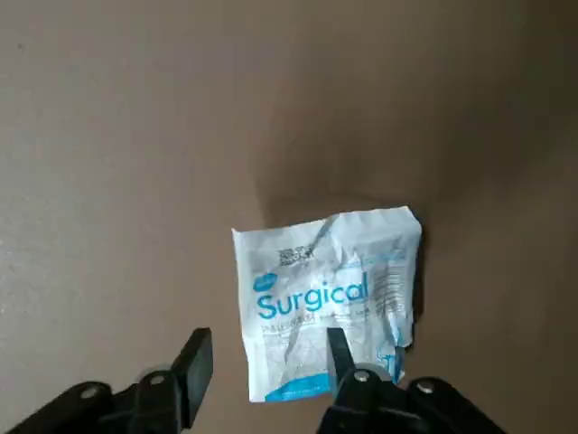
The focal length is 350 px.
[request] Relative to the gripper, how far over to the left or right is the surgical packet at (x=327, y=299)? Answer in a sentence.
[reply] Laterally, the surgical packet at (x=327, y=299) lies away from the gripper tips by 1.0 inches right.
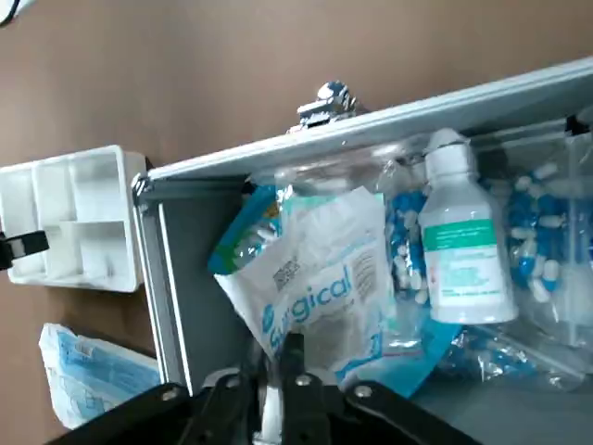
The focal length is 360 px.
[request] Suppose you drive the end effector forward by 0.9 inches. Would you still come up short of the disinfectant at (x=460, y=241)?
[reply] yes
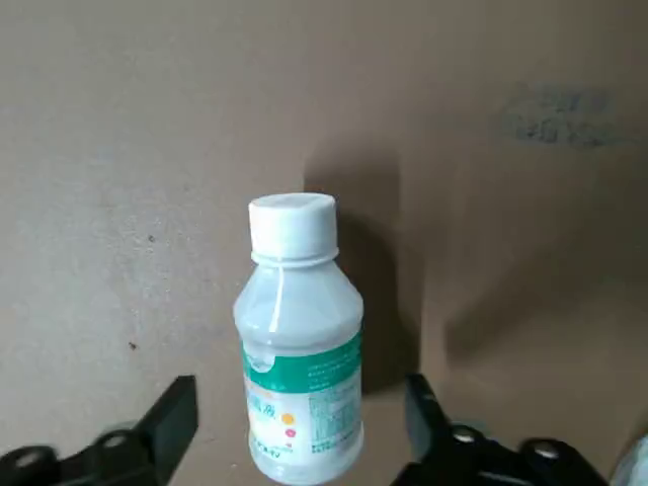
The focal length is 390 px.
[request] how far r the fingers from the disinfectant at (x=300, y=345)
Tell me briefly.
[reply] The disinfectant at (x=300, y=345) lies roughly 1.6 inches from the fingertips.
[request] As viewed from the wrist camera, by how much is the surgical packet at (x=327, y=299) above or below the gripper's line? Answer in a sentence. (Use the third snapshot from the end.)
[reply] Measured in the wrist cam image, the surgical packet at (x=327, y=299)'s vertical distance from the end effector's aim line is 0.6 inches up.
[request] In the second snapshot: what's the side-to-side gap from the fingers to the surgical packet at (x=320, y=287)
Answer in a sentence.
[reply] I need to move sideways to line up with the surgical packet at (x=320, y=287), and the move is 0.7 inches right.
